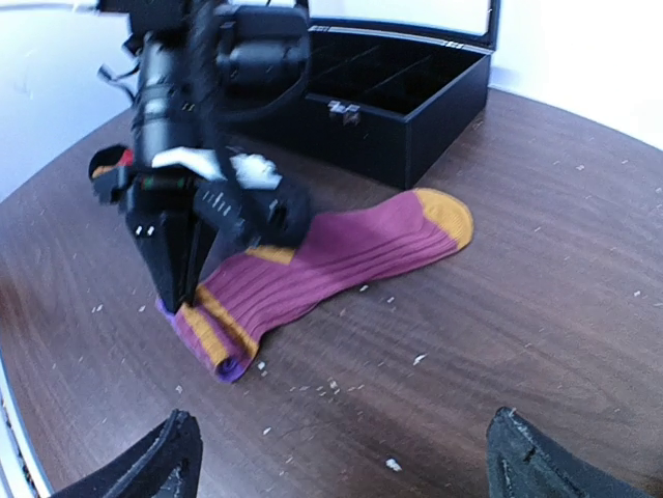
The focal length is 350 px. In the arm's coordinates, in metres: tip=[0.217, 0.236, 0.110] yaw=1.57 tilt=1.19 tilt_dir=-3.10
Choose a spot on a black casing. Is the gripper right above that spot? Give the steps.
Black casing: at (418, 85)
Spot straight below the gripper: (362, 476)
Error right in the picture ≈ 0.097 m
Error up in the picture ≈ 0.401 m
Picture right, in the arm's axes = (cos(yaw), sin(yaw)) = (cos(1.57), sin(1.57)) = (0.001, 1.000)
Picture up, in the arm's axes = (-sin(yaw), cos(yaw)) = (-1.000, 0.001)
Move = error right × picture right + error up × picture up = 0.097 × (0.001, 1.000) + 0.401 × (-1.000, 0.001) = (-0.401, 0.097) m
Goal = tip + move = (0.217, 0.236) + (-0.401, 0.097) = (-0.184, 0.333) m
Length of the move = √((-0.401)² + 0.097²) = 0.413 m
Lined up (within 0.02 m)? 0.413 ≥ 0.02, so no
